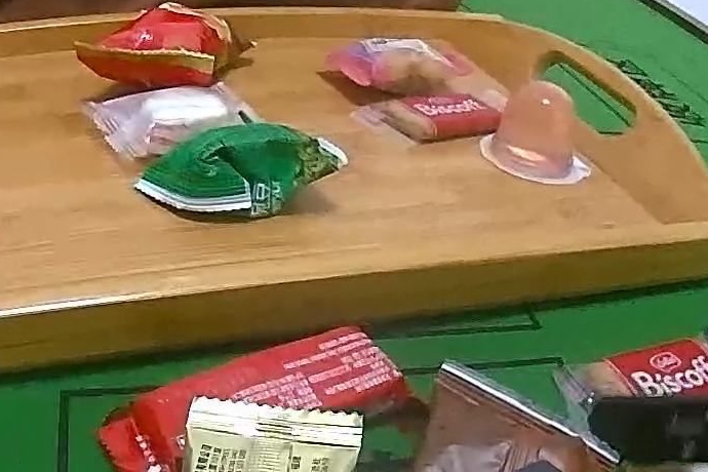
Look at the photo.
Q1. Suppose you tipped the photo onto its side so its top edge faced right. Which of the green pack located at (x=241, y=167) or the red pack located at (x=331, y=371) would sit nearer the right edge?
A1. The green pack.

Q2. If this photo were placed immediately to the right of another photo, would the green pack located at (x=241, y=167) be closer to the join than to this photo's outer edge?
A2. Yes.

Q3. Does the right side of the frame lie nearer to the wooden tray located at (x=7, y=241) than the left side does?
A3. No.

Q4. Scanning the photo from top to bottom, which of the red pack located at (x=331, y=371) or the green pack located at (x=241, y=167) would you reach last?
A4. The red pack.

